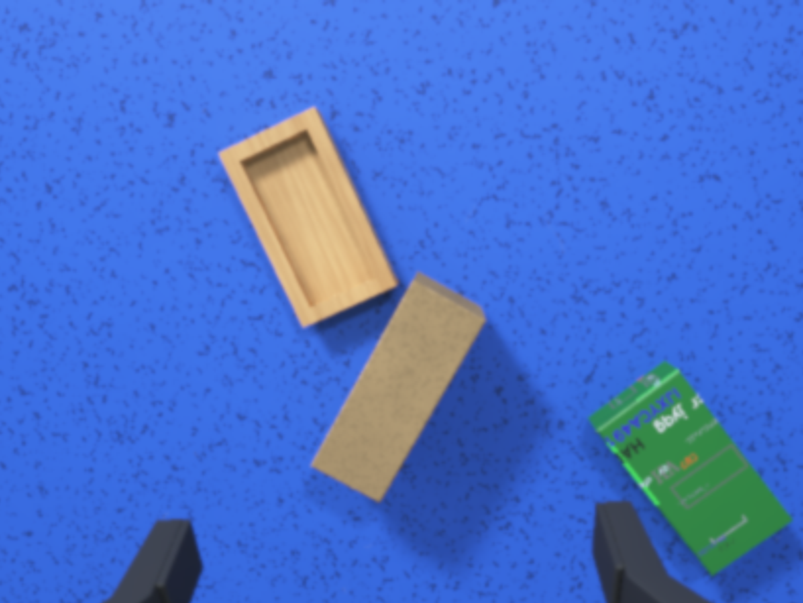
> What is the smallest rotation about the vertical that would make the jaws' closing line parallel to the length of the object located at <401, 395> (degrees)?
58°
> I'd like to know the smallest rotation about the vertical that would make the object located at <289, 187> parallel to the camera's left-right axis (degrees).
65°
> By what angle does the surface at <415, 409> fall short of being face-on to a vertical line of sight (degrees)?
0°
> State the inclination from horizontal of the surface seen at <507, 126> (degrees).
0°
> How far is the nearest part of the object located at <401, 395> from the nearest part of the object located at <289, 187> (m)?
0.006m
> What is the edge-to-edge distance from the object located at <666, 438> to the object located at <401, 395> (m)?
0.075m
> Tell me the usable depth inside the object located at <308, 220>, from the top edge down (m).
0.008m
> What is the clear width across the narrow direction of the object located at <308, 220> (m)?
0.035m
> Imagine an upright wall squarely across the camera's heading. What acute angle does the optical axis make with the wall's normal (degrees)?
82°
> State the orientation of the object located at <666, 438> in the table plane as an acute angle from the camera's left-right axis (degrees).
51°
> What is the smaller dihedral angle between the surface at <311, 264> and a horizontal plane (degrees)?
0°
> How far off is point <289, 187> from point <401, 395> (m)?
0.113m
